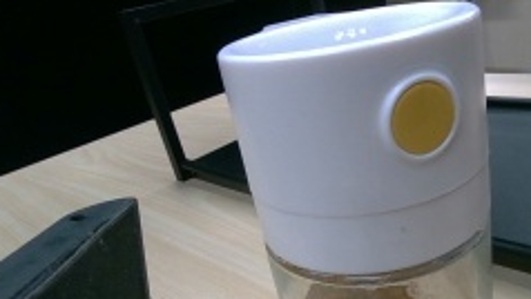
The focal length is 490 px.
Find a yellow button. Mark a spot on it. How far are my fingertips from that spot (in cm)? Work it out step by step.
Where the fingertips would meet: pixel (369, 208), depth ≈ 11.2 cm
Yellow button: pixel (422, 117), depth ≈ 10.3 cm
Forward = object depth - fingertip depth = 10.3 - 11.2 = -0.9 cm
Right of the fingertips ≈ 1.0 cm
Down from the fingertips ≈ -2.0 cm
Total distance = sqrt(forward^2 + right^2 + down^2) = sqrt((-0.9)^2 + 1.0^2 + (-2.0)^2) = 2.4 cm
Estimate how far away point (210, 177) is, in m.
0.412
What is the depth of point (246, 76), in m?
0.105
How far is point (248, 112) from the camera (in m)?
0.110
